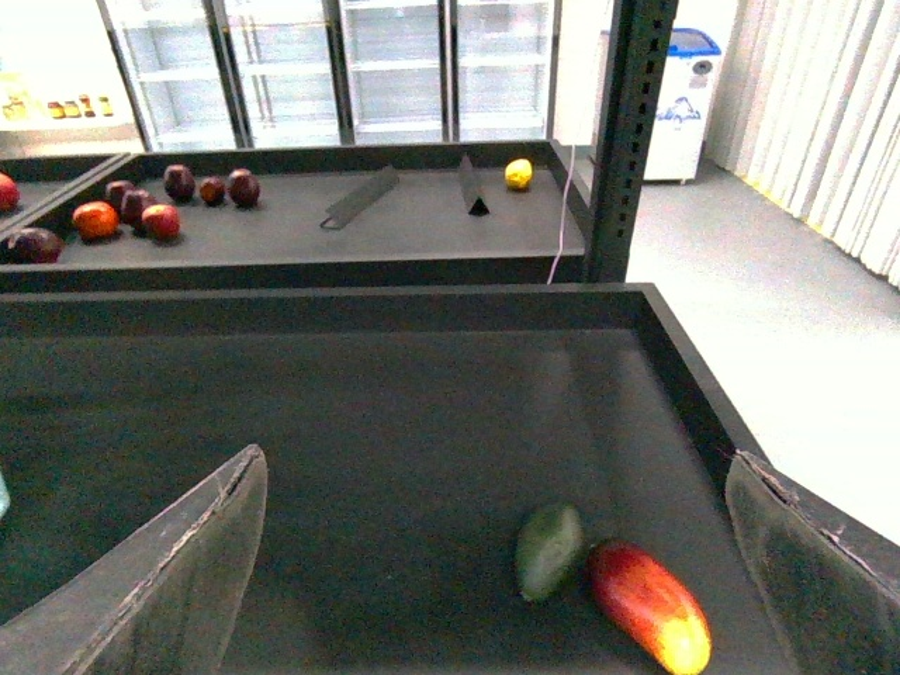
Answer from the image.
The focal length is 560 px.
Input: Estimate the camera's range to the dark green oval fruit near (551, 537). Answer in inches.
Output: 19.9 inches
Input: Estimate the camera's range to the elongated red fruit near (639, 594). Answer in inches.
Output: 17.9 inches
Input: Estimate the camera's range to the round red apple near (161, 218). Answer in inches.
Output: 47.4 inches
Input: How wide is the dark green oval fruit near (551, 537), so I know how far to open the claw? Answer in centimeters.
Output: 6.1 centimeters
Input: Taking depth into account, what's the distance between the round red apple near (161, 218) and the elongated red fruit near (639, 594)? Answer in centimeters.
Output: 118.1 centimeters
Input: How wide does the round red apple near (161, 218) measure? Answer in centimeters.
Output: 7.6 centimeters
